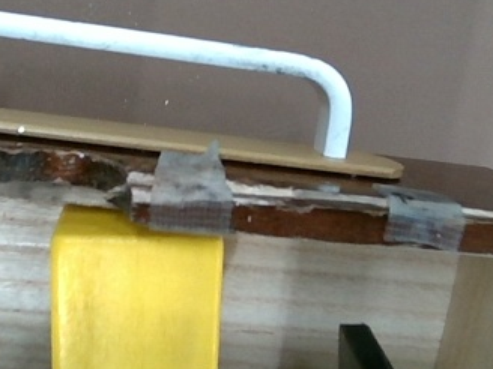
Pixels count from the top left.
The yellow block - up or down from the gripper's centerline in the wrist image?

Go up.

